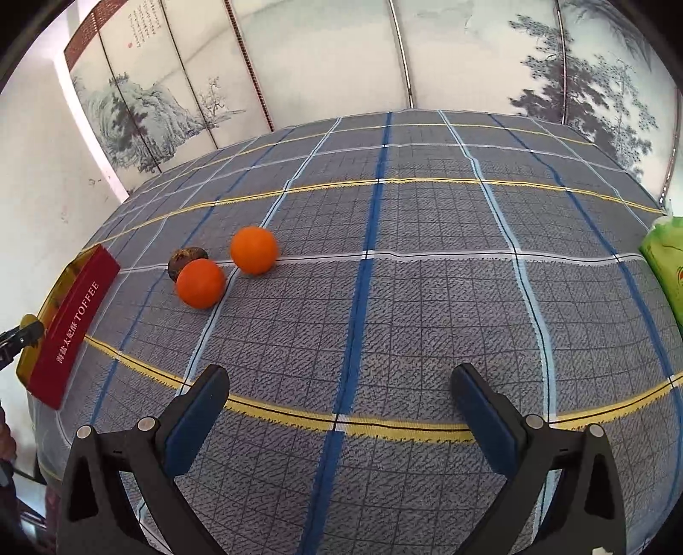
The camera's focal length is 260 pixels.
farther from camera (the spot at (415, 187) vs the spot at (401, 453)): the spot at (415, 187)
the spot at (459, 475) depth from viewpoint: 8.2 centimetres
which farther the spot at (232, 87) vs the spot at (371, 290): the spot at (232, 87)
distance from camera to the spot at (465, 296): 13.7 centimetres
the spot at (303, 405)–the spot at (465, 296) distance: 10.5 centimetres
